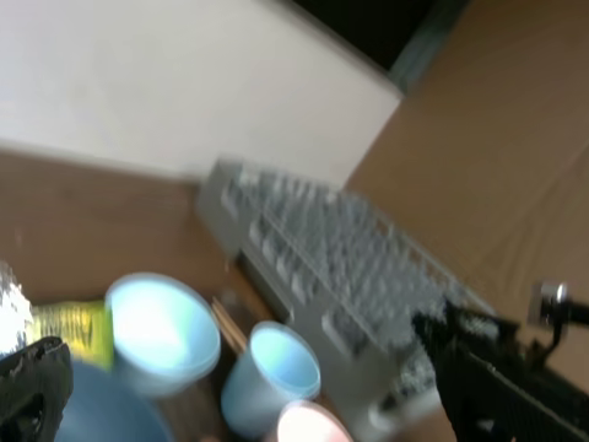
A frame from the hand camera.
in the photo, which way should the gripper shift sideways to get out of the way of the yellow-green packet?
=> Right.
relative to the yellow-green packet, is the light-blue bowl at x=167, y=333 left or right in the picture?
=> Right.
